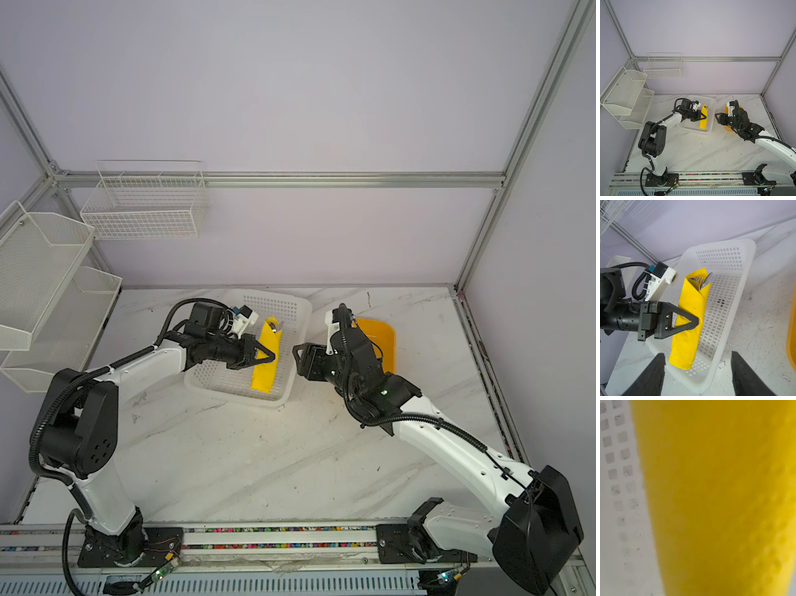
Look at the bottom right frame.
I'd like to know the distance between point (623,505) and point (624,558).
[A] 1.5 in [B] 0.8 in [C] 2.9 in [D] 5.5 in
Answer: [A] 1.5 in
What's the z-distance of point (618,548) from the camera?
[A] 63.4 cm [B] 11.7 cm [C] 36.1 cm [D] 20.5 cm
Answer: [D] 20.5 cm
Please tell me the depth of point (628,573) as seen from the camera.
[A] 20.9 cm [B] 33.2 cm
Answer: [A] 20.9 cm
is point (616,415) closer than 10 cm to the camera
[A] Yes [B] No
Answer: [B] No
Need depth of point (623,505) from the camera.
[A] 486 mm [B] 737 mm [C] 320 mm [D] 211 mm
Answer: [D] 211 mm
